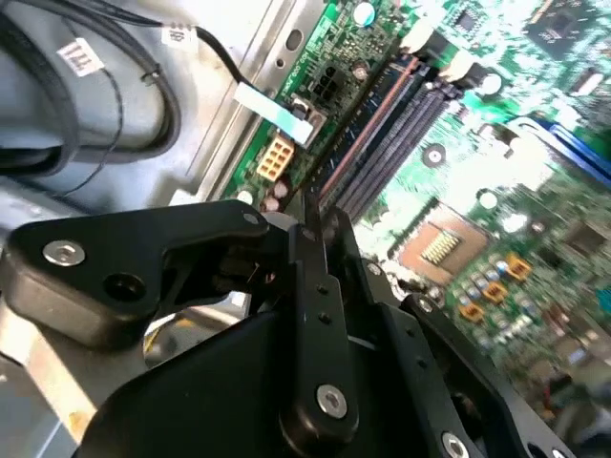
I want to know how far the point at <166, 93> is from the thin dark blade at <312, 211>. (Unit: m) Return JSON. Answer: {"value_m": 0.09}
I want to know how far the point at <338, 405> is from the point at <465, 346>. (Unit: m) Return JSON. Answer: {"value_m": 0.06}
I want to know how far the point at <531, 44> is from the point at <555, 332>. (Unit: m) Return JSON. Answer: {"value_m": 0.18}
I want to know how far the point at <287, 193> is from the point at <285, 225>. (Unit: m) Return JSON. Answer: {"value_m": 0.06}
How far is the thin dark blade at <312, 211> from me, looking through this camera, in m? Return JSON. Answer: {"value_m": 0.14}
Estimate depth: the point at <166, 93>. (Unit: m) Return JSON. Answer: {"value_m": 0.18}
Along the optical axis, what's the offset from the point at <531, 44> to the point at <555, 332>, in m? Return JSON. Answer: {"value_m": 0.08}
At what distance from the camera does the point at <338, 405> appear, in m? Return JSON. Answer: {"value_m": 0.06}
